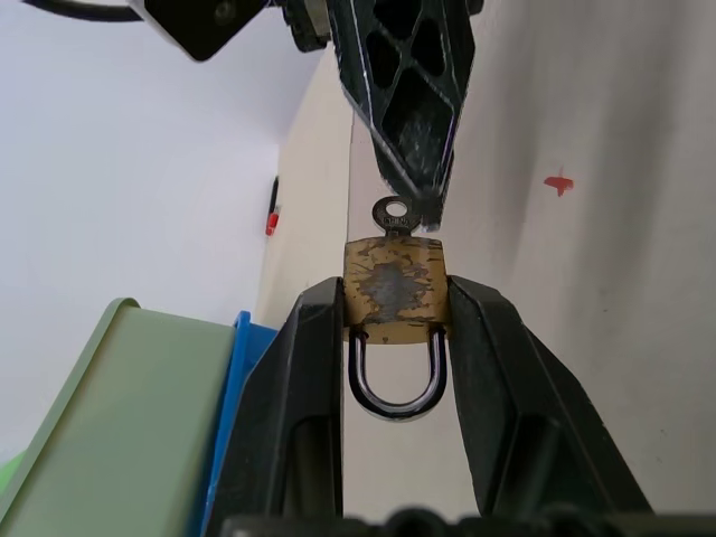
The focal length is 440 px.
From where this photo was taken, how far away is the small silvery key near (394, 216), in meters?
0.104 meters
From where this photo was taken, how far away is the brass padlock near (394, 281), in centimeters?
9.4 centimeters
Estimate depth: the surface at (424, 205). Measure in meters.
0.102 meters
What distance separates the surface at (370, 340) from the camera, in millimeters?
99 millimeters
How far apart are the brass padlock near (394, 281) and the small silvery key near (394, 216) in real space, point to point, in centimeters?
1.8 centimeters
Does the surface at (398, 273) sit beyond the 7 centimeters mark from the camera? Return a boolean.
True
